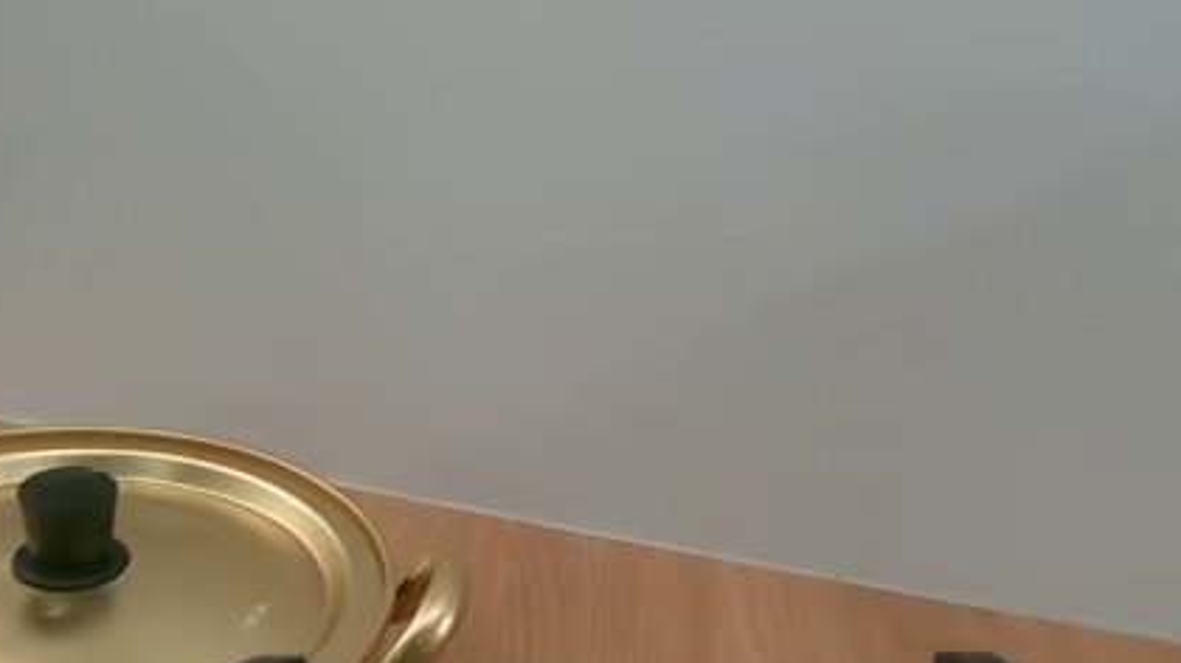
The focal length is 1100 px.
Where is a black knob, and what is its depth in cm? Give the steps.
Pixel: (71, 532)
Endpoints: (70, 467), (70, 591)
Size in pixels = 591 - 467 = 124 px
Physical size ≈ 3.0 cm
Distance = focal length × physical size / size in pixels = 1100 × 3.0 / 124 = 26.6 cm
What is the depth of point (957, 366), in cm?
48.7
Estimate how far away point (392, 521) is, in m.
0.477
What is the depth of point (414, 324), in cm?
46.9
